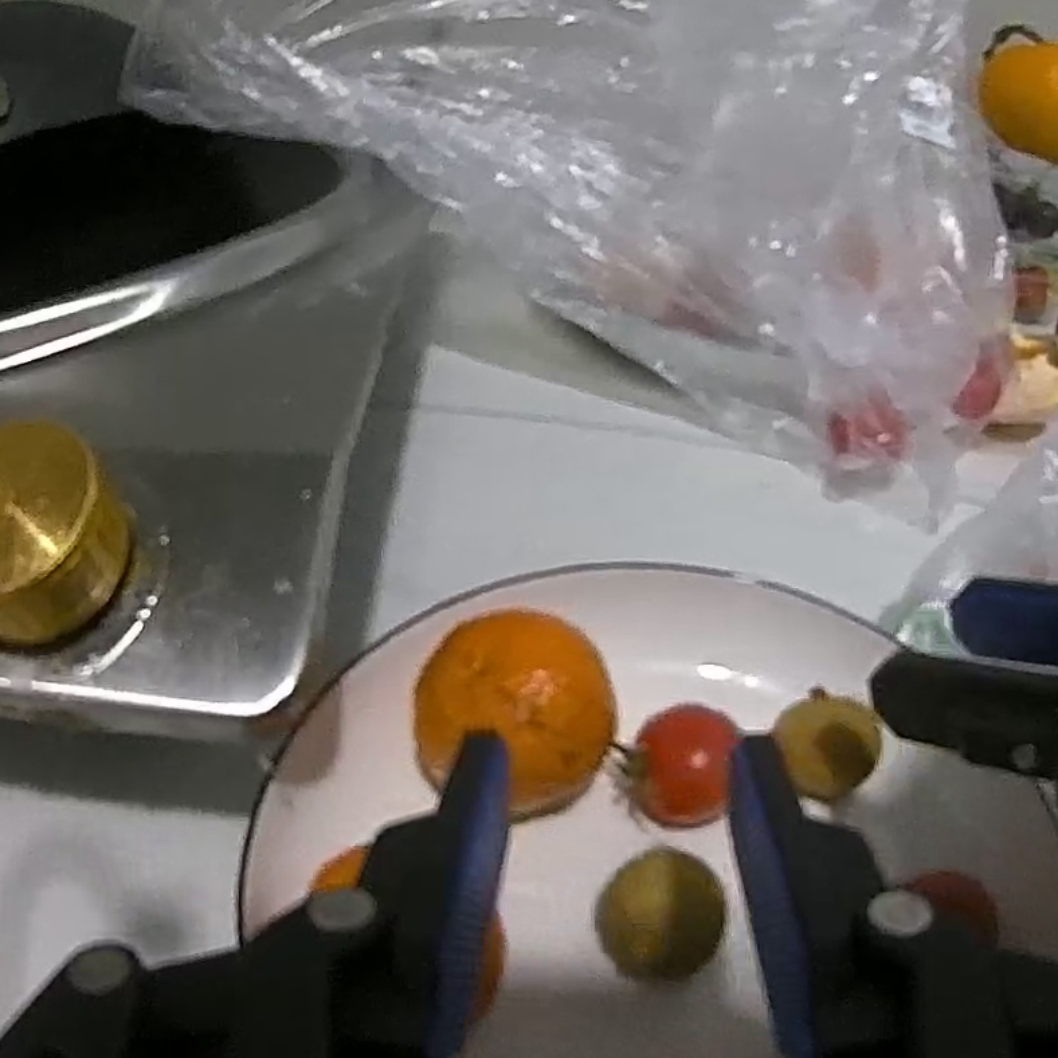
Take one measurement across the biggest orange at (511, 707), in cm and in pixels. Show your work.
Physical span ≈ 4.4 cm
Opposite edges: (420, 671), (609, 747)
Span in pixels = sqrt((609 - 420)^2 + (747 - 671)^2) = 204 px
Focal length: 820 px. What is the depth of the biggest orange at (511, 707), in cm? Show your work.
Distance from the camera = focal length * physical span / span in pixels = 820 * 4.4 / 204 = 17.7 cm
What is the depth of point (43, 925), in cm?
14.4
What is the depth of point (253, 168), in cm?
26.0
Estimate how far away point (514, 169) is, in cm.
30.4
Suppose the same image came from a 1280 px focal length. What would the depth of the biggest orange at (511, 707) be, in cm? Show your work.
Distance from the camera = focal length * physical span / span in pixels = 1280 * 4.4 / 204 = 27.6 cm
